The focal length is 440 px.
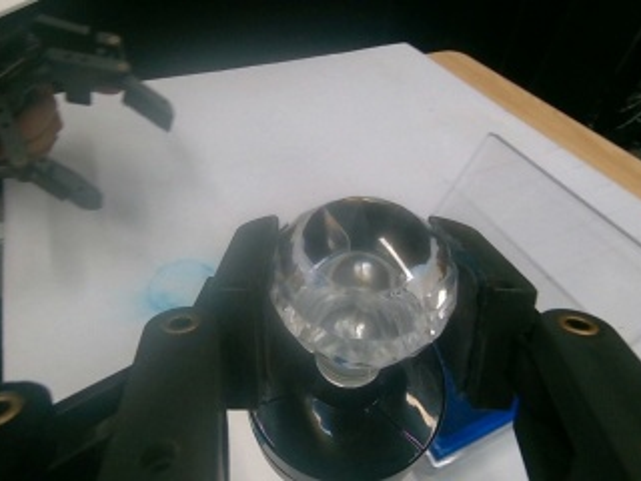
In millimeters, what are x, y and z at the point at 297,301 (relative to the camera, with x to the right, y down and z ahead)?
(-4, 11, 78)

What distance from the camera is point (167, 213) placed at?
334mm

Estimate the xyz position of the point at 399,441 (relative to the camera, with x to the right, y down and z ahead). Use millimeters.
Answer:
(16, 41, 89)

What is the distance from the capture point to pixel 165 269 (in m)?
0.29

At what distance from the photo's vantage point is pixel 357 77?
0.52 metres

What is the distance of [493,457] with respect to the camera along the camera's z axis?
22.3 centimetres

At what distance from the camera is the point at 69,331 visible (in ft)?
0.84

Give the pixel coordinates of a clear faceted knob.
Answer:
(361, 273)

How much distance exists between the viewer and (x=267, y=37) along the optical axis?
3.606ft

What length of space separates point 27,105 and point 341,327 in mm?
307

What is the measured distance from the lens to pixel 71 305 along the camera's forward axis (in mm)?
270

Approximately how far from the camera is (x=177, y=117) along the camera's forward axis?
430 millimetres

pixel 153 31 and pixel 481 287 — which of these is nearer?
pixel 481 287

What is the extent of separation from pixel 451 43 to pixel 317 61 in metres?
1.06

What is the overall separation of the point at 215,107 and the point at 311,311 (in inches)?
16.36

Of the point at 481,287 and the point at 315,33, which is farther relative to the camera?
the point at 315,33
